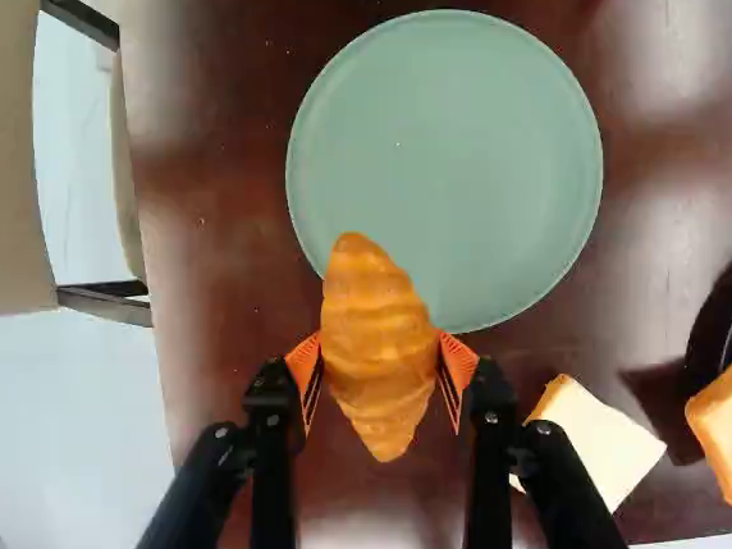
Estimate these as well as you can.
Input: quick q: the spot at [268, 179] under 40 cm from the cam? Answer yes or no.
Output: yes
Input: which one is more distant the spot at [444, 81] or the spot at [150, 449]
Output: the spot at [150, 449]
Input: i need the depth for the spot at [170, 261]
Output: about 28.5 cm
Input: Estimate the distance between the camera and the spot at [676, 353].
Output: about 25.4 cm
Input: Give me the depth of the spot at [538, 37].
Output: about 25.1 cm
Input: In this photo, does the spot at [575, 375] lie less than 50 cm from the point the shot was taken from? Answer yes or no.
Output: yes
